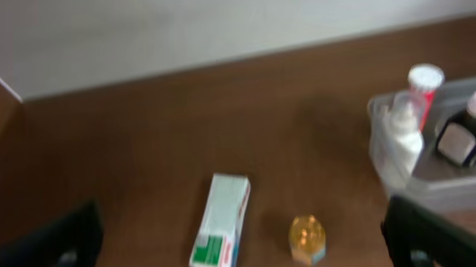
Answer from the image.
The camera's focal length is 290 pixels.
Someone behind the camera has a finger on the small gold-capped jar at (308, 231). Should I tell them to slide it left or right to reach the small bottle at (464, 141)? Right
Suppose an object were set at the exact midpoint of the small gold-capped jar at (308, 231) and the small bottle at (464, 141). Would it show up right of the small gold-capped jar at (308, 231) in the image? Yes
